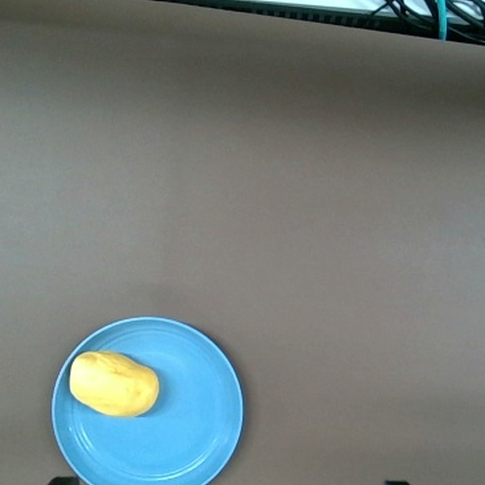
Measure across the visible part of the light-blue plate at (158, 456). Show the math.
Physical size ≈ 19.8 cm
Edges: (52, 410), (241, 410)
Size in the image = 241 - 52 = 189 px
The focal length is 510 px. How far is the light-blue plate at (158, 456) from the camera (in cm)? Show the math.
Distance from the camera = focal length * physical size / size in the image = 510 * 19.8 / 189 = 53.4 cm
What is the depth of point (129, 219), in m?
0.55
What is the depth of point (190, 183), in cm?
55.6
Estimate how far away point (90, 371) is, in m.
0.50
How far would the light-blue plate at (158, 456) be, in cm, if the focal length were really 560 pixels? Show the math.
Distance from the camera = focal length * physical size / size in the image = 560 * 19.8 / 189 = 58.7 cm
